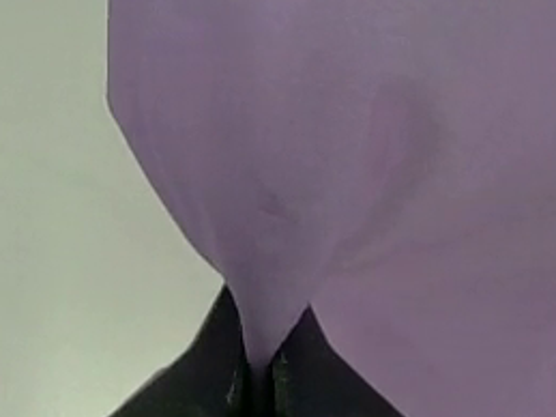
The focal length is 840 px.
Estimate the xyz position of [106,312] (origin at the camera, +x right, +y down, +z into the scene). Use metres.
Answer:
(-0.088, 0.055, 0.442)

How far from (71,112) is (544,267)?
259 mm

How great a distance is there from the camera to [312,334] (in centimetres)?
11.2

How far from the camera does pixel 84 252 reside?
447mm

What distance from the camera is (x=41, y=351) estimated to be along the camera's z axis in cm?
44.3

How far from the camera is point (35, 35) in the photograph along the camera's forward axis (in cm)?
46.6

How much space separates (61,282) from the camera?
0.45 metres

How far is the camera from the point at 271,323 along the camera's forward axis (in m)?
0.12

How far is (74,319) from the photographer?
1.455ft

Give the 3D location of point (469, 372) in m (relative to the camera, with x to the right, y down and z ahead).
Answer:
(0.085, 0.071, 0.362)

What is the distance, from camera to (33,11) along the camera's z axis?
18.42 inches

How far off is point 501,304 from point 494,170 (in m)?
0.06

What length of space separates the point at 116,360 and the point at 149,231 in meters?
0.07

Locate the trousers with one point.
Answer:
[428, 102]

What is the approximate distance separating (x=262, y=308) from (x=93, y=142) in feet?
1.14
